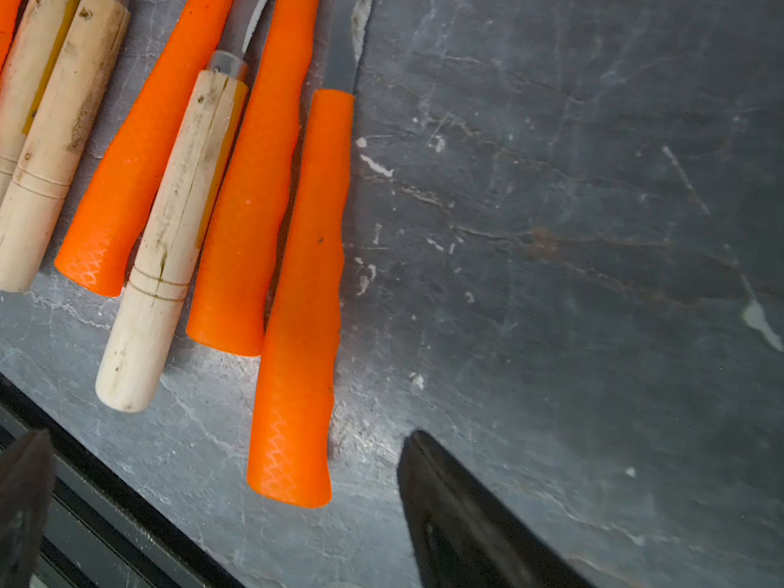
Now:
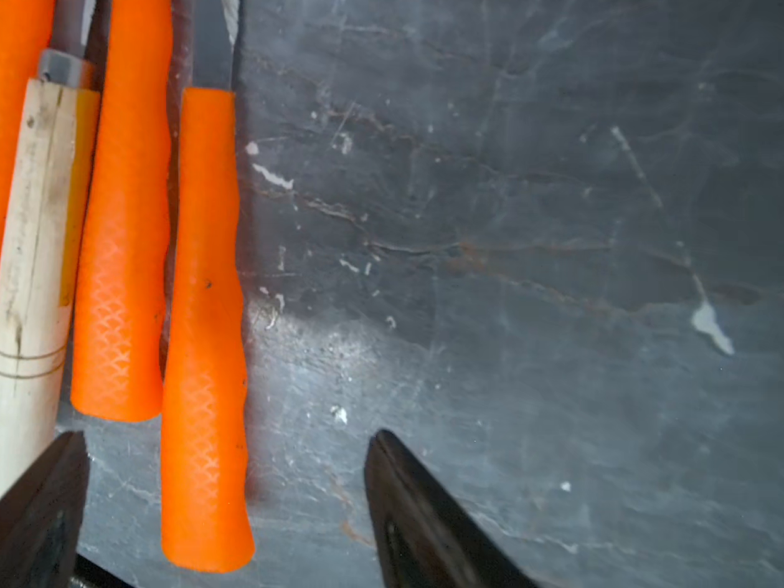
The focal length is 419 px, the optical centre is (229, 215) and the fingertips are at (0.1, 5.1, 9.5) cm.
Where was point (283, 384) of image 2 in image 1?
[368, 347]
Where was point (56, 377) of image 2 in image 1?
[179, 307]
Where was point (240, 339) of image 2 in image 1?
[337, 296]
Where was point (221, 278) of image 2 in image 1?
[330, 237]
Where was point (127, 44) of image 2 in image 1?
[277, 53]
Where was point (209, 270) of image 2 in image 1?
[321, 228]
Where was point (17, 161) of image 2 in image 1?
[183, 128]
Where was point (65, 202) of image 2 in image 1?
[215, 162]
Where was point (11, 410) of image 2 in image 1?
[145, 324]
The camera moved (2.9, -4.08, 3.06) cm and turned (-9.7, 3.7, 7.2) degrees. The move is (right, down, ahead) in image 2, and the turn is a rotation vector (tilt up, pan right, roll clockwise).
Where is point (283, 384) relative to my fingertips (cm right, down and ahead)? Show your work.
Same point in image 1: (368, 347)
Lens distortion: small
Without the rotation = (368, 347) rotated by (9.7, -3.7, -7.2) degrees = (345, 255)
Shift in y = 255 − 384 = -129 px
Pixels from centre = 255 − 215 = 40 px
Depth = (focal length × move down − pixels from centre × move ahead) ÷ shift = (419 × (-4.08) − 40 × 3.06) ÷ (-129) = (-1709.52 − 122.4) ÷ (-129) = -1831.92 ÷ (-129) = 14.2 cm
Right of the camera ≈ 1.9 cm
Down from the camera ≈ 5.3 cm
From the fingertips = (right, down, depth) − fingertips = (1.9, 5.3, 14.2) − (0.1, 5.1, 9.5) = (1.8, 0.2, 4.7) cm
Between the fingers? no
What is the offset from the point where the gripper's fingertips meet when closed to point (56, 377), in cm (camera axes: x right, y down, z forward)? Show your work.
Same point in image 1: (179, 307)
Lens distortion: small
Without the rotation = (179, 307) rotated by (9.7, -3.7, -7.2) degrees = (160, 242)
Shift in y = 242 − 377 = -135 px
Pixels from centre = 242 − 215 = 27 px
Depth = (focal length × move down − pixels from centre × move ahead) ÷ shift = (419 × (-4.08) − 27 × 3.06) ÷ (-135) = (-1709.52 − 82.62) ÷ (-135) = -1792.14 ÷ (-135) = 13.3 cm
Right of the camera ≈ -5.5 cm
Down from the camera ≈ 4.8 cm
From the fingertips = (right, down, depth) − fingertips = (-5.5, 4.8, 13.3) − (0.1, 5.1, 9.5) = (-5.6, -0.3, 3.8) cm
Between the fingers? no
